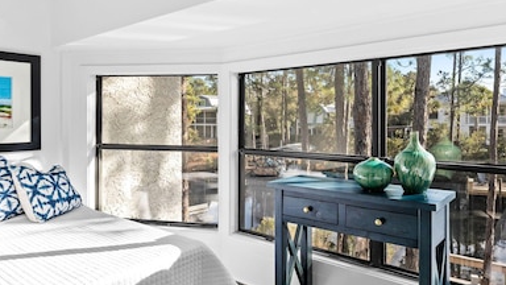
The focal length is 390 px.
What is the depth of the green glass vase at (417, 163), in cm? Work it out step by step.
Endpoints: (415, 131), (415, 195)
Real size ≈ 33.3 cm
Size in the image = 195 − 131 = 64 px
Distance from the camera = focal length × real size / size in the image = 390 × 33.3 / 64 = 202.9 cm
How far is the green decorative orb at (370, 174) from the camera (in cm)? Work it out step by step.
Endpoints: (352, 174), (394, 174)
Real size ≈ 22.8 cm
Size in the image = 394 − 352 = 42 px
Distance from the camera = focal length × real size / size in the image = 390 × 22.8 / 42 = 211.7 cm
